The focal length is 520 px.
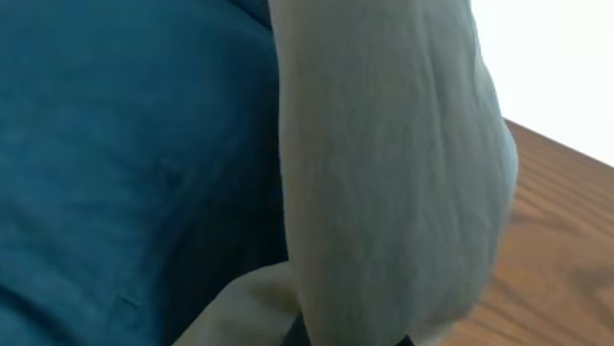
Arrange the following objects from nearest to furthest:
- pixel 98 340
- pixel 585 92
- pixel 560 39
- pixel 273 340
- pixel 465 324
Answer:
1. pixel 273 340
2. pixel 98 340
3. pixel 560 39
4. pixel 585 92
5. pixel 465 324

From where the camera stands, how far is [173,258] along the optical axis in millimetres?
293

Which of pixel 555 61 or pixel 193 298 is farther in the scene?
pixel 555 61

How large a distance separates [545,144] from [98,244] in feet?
1.10

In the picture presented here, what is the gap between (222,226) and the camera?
30.1cm

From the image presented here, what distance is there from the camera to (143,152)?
29.4 cm

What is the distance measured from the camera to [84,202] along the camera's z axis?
286mm

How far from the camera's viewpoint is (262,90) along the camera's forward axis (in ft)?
1.02

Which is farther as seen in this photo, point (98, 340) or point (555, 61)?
point (555, 61)

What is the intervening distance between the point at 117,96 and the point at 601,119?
1.052ft

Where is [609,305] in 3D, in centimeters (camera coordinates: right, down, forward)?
(23.2, 10.2, 38.8)

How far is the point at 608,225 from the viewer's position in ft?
1.33

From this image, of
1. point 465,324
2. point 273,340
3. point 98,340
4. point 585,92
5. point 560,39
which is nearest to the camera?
point 273,340

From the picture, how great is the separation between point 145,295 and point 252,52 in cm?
14.9

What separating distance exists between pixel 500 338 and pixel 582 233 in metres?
0.11

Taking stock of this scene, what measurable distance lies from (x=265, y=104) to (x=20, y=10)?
0.14 metres

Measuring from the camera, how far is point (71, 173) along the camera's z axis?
285 millimetres

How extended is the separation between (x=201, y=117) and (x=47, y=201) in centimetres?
8.9

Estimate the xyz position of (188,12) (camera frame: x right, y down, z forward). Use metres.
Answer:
(-0.069, -0.094, 0.305)

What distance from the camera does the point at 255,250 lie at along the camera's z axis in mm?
306

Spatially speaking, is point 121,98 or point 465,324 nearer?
point 121,98

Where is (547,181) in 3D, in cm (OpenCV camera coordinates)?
(19.2, 0.7, 40.3)

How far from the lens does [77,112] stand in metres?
0.29
